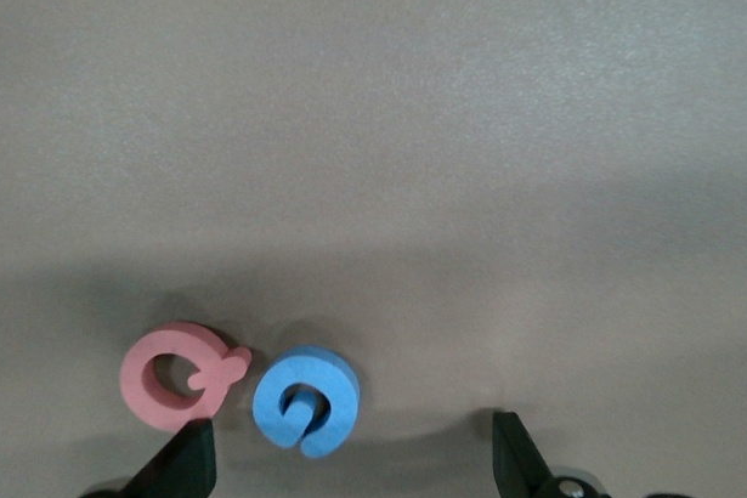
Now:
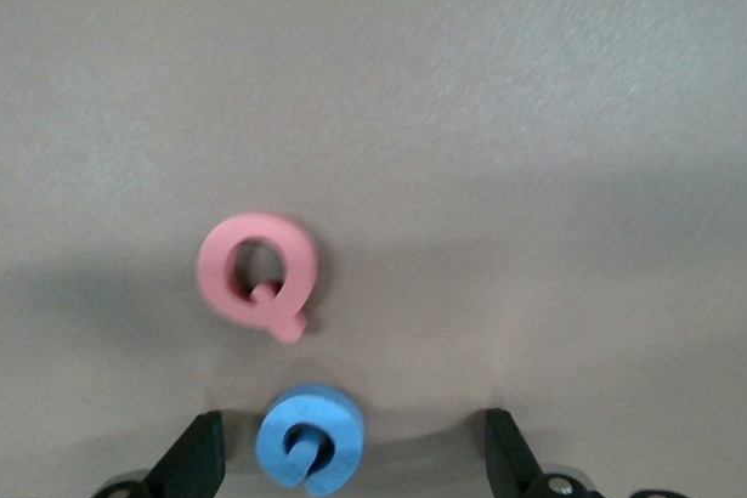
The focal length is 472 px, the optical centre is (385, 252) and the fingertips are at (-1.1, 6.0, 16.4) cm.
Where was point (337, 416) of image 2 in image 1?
[333, 377]
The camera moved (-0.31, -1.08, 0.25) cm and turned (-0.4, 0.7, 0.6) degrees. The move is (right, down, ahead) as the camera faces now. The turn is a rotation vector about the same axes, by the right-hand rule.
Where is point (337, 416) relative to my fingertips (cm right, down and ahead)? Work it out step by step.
Same point in image 1: (333, 377)
Lens distortion: small
Without the rotation = (333, 377) rotated by (0.4, -0.7, -0.6) degrees = (329, 374)
Parallax in y = 374 − 416 = -42 px
Pixels from centre = 374 − 252 = 122 px
Depth = (focal length × move down − pixels from centre × move ahead) ÷ parallax = (472 × (-1.08) − 122 × 0.25) ÷ (-42) = (-509.76 − 30.5) ÷ (-42) = -540.26 ÷ (-42) = 12.9 cm
Right of the camera = (x − centre x) × depth ÷ focal length = (337 − 385) × 12.9 ÷ 472 = -1.3 cm
Down from the camera = (y − centre y) × depth ÷ focal length = (416 − 252) × 12.9 ÷ 472 = 4.5 cm
Offset = (right, down, depth) − fingertips = (-1.3, 4.5, 12.9) − (-1.1, 6.0, 16.4) = (-0.2, -1.5, -3.5) cm
Would the fingertips close on that exact spot? no
